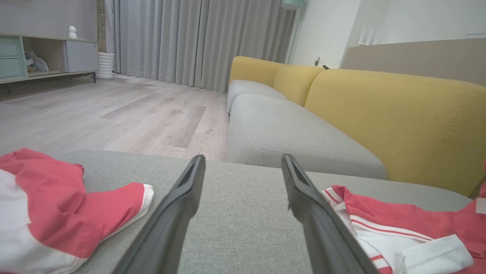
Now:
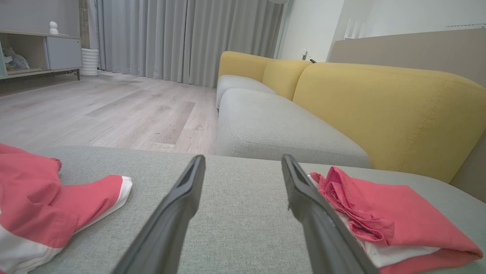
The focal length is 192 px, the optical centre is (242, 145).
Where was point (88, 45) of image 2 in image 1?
[104, 49]
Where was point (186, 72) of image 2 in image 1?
[198, 77]
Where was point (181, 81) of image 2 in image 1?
[192, 85]
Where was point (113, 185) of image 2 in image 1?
[136, 194]
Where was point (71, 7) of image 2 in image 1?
[90, 12]
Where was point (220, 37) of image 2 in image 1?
[232, 43]
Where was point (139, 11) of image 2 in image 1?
[154, 17]
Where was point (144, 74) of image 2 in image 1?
[157, 78]
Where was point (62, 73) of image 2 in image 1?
[79, 75]
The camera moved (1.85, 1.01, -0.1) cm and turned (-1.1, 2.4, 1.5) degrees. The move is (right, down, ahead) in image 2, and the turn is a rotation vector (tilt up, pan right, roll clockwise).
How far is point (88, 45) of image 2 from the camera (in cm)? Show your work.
Match in image 1: (104, 49)
Lens distortion: too large to triangulate
Estimated depth: about 251.5 cm
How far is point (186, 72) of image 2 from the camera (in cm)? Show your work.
Match in image 1: (198, 77)
Lens distortion: small
With the camera's turn undone = (198, 77) rotated by (1.1, -2.4, -1.5) degrees = (187, 73)
Disparity in x = 187 - 186 = 1 px, too small to triangulate
Estimated depth: about 341.9 cm
